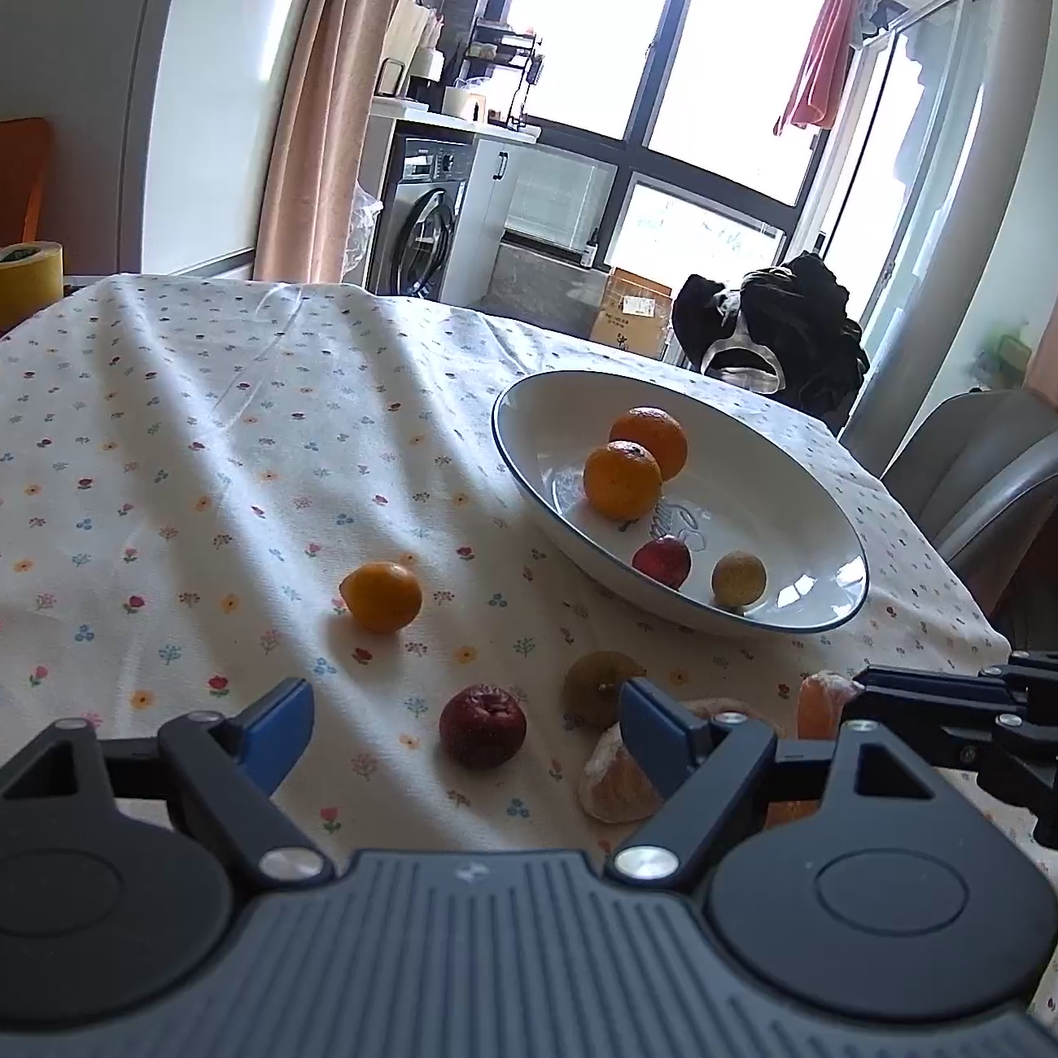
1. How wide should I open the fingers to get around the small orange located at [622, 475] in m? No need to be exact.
0.04 m
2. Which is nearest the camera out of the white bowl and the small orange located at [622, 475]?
the small orange
